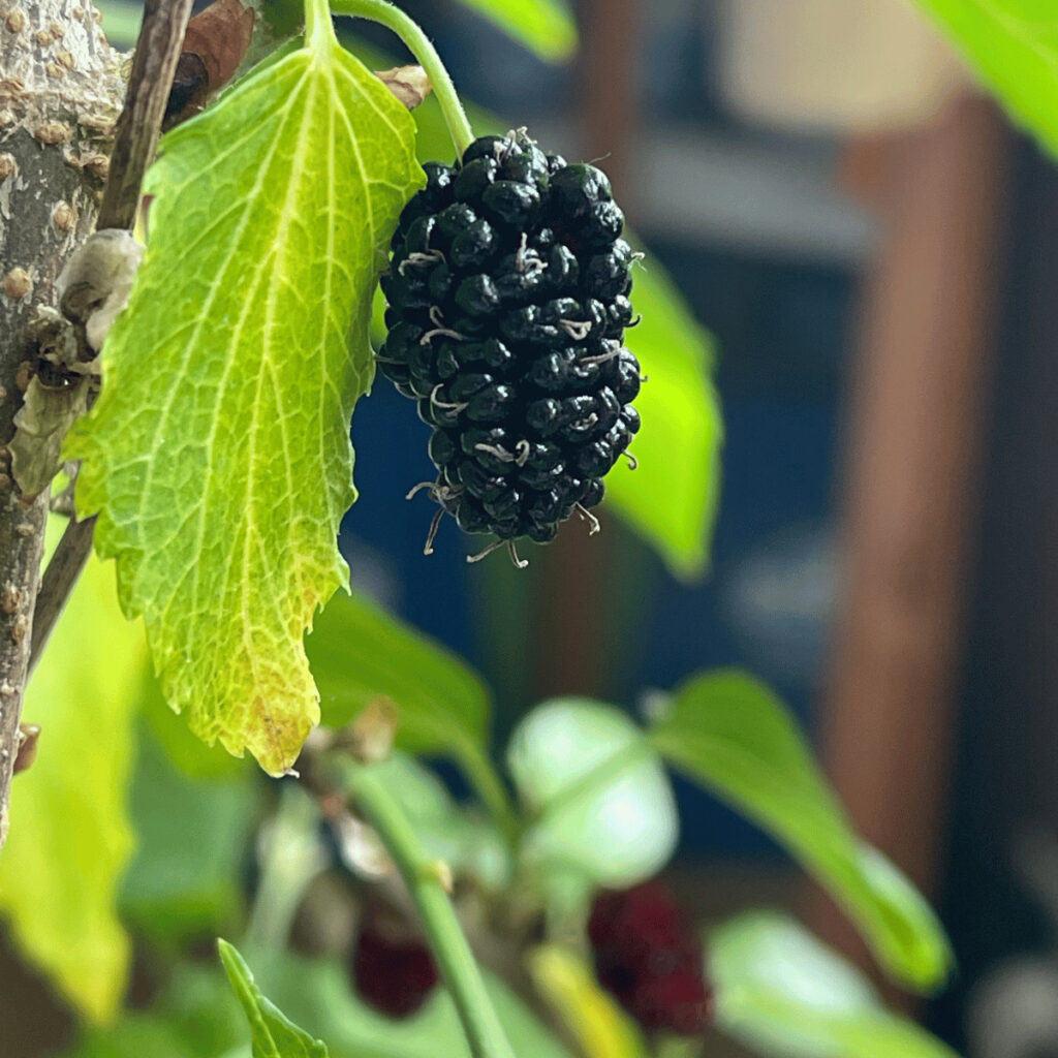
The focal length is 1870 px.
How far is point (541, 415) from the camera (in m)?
0.109
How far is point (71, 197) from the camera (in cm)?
10.4
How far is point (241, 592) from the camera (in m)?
0.105
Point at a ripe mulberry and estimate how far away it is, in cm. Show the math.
Position in the image: (512, 336)
Edge pixels: (502, 138), (522, 564)
Apparent span = sqrt((522 - 502)^2 + (564 - 138)^2) = 426 px
Physical span: about 2.5 cm
Depth = focal length * physical span / apparent span = 1870 * 2.5 / 426 = 11.0 cm
